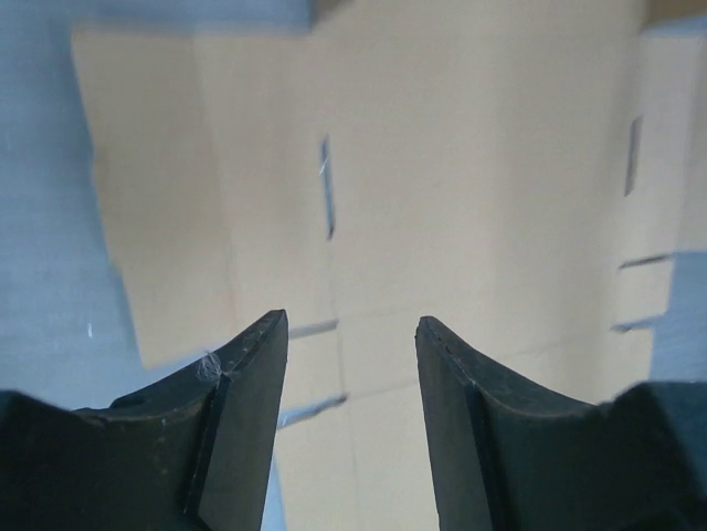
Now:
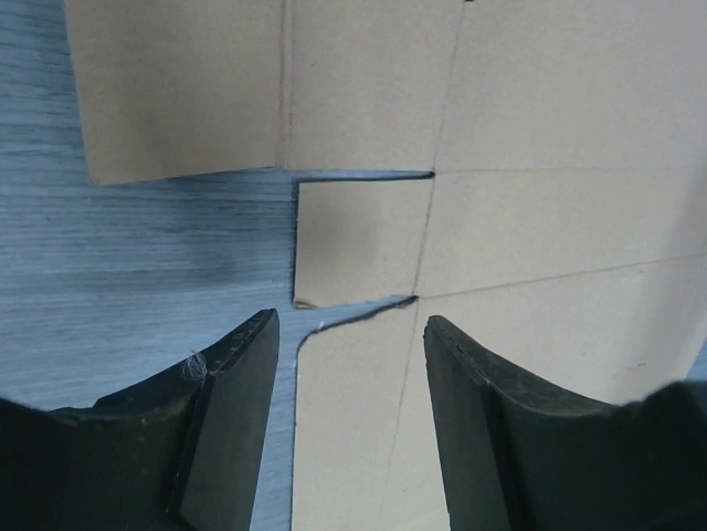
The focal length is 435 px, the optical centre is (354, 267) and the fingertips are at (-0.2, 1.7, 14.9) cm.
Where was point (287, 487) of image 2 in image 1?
[281, 519]
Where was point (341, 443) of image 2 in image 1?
[316, 501]
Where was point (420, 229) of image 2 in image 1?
[336, 357]
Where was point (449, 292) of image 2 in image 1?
[368, 392]
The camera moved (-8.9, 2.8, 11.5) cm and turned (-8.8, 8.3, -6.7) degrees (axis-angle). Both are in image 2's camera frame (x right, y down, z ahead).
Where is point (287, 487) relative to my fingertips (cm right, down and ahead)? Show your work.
Match in image 1: (281, 519)
Lens distortion: small
Corrected for the turn = (281, 519) rotated by (8.8, -8.3, 6.7) degrees = (197, 431)
Shift in x = 197 - 287 = -90 px
Pixels from centre = 197 - 354 = -157 px
Depth = (focal length * move right - pixels from centre * move ahead) / shift = (435 * (-8.9) - (-157) * 11.5) / (-90) = (-3871.5 - (-1805.5)) / (-90) = -2066 / (-90) = 23.0 cm
Right of the camera = (x - centre x) * depth / focal length = (287 - 354) * 23.0 / 435 = -3.5 cm
Down from the camera = (y - centre y) * depth / focal length = (487 - 267) * 23.0 / 435 = 11.6 cm
Offset = (right, down, depth) - fingertips = (-3.5, 11.6, 23.0) - (-0.2, 1.7, 14.9) = (-3.3, 9.9, 8.1) cm
If I closed now, would that point be between the fingertips? no
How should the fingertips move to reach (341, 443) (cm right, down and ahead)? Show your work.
Match in image 1: (316, 501)
Lens distortion: small
Corrected for the turn = (316, 501) rotated by (8.8, -8.3, 6.7) degrees = (233, 417)
Shift in x = 233 - 341 = -108 px
Pixels from centre = 233 - 354 = -121 px
Depth = (focal length * move right - pixels from centre * move ahead) / shift = (435 * (-8.9) - (-121) * 11.5) / (-108) = (-3871.5 - (-1391.5)) / (-108) = -2480 / (-108) = 23.0 cm
Right of the camera = (x - centre x) * depth / focal length = (341 - 354) * 23.0 / 435 = -0.7 cm
Down from the camera = (y - centre y) * depth / focal length = (443 - 267) * 23.0 / 435 = 9.3 cm
Offset = (right, down, depth) - fingertips = (-0.7, 9.3, 23.0) - (-0.2, 1.7, 14.9) = (-0.5, 7.6, 8.1) cm
If I closed now, would that point be between the fingertips? no
